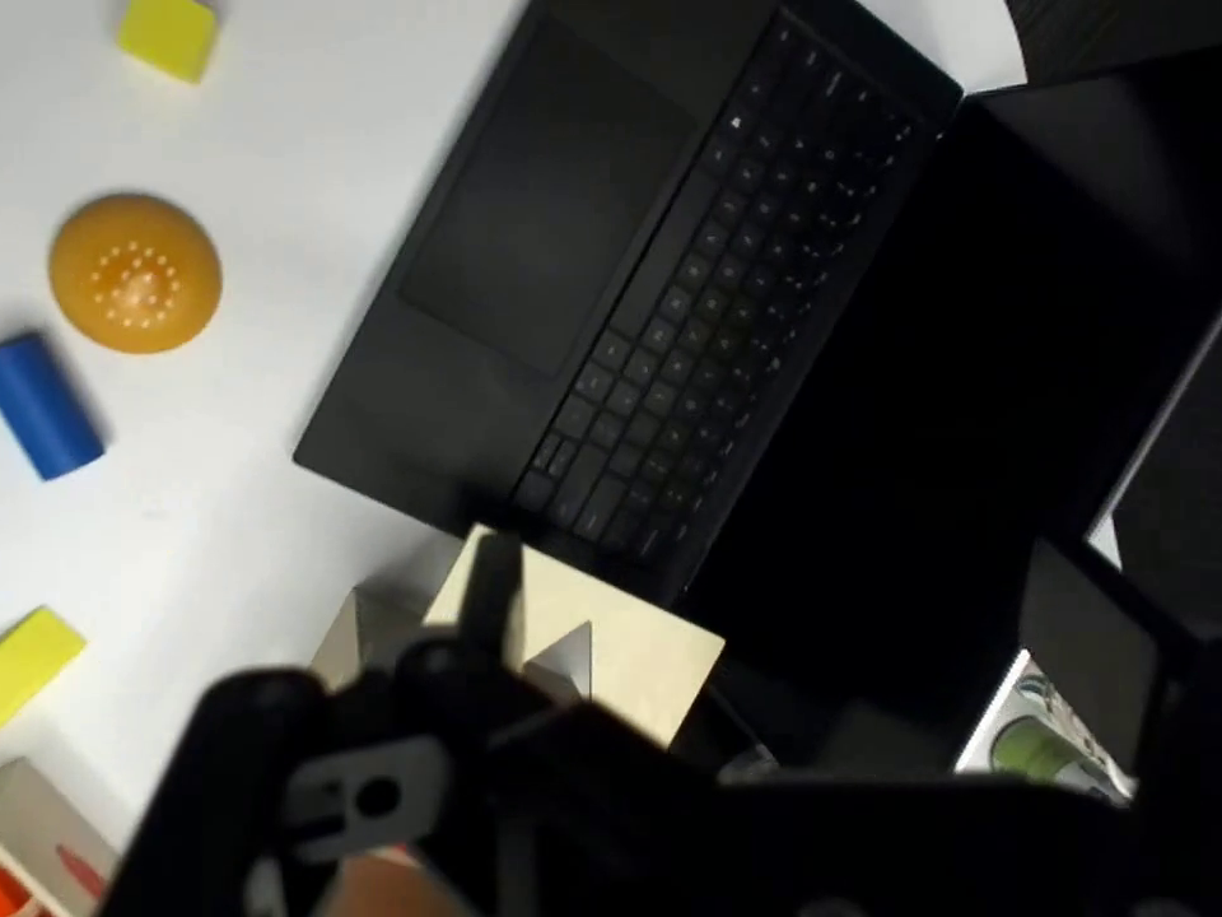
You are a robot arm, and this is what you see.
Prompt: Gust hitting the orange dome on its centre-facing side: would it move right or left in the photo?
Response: Left

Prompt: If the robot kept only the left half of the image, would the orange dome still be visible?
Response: Yes

